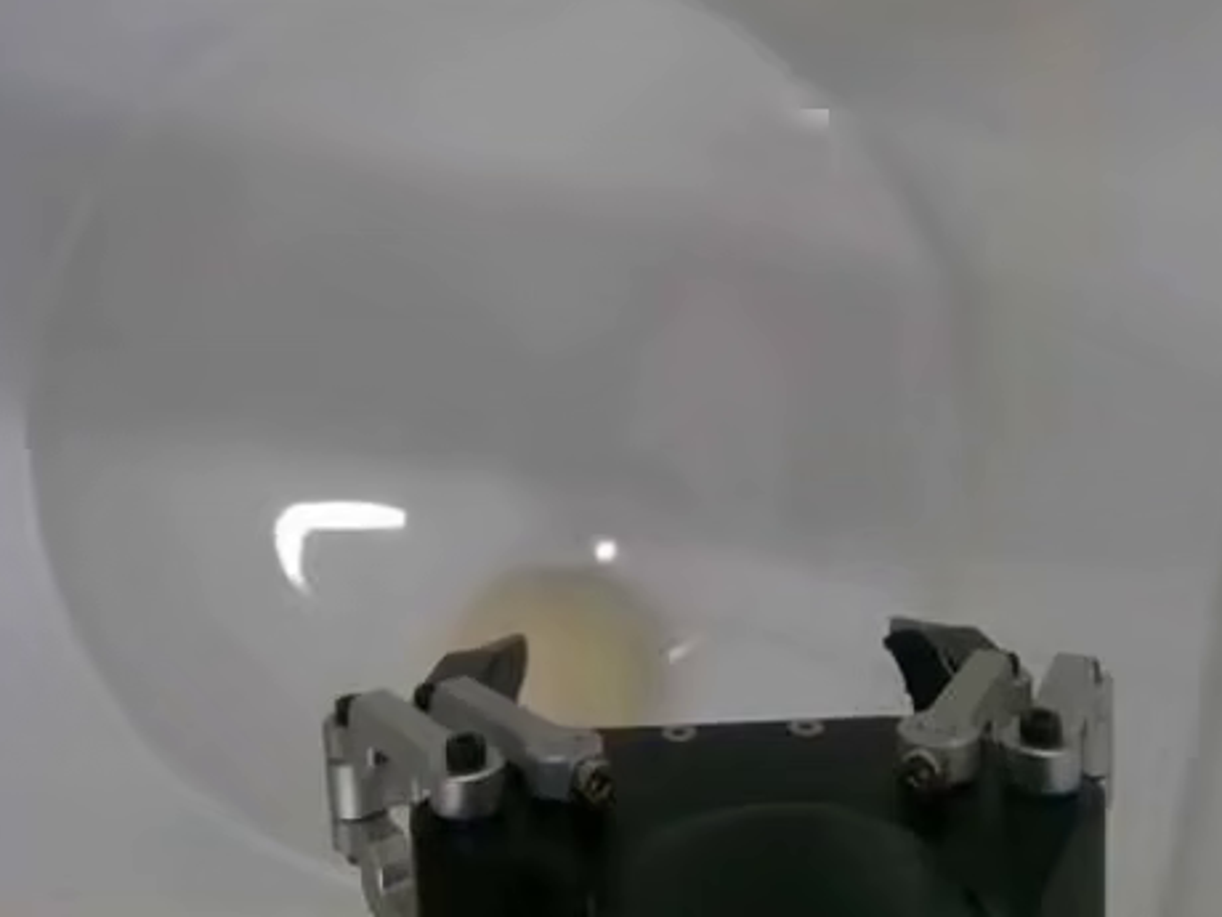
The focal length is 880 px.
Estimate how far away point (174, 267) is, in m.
0.291
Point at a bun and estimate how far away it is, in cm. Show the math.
Pixel: (567, 636)
Edge pixels: (493, 583), (655, 704)
Span in the image = √((655 - 493)² + (704 - 583)²) = 202 px
Real span ≈ 7.5 cm
Distance = focal length × real span / span in the image = 880 × 7.5 / 202 = 32.7 cm
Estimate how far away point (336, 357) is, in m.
0.303
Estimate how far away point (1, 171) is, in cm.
28.0
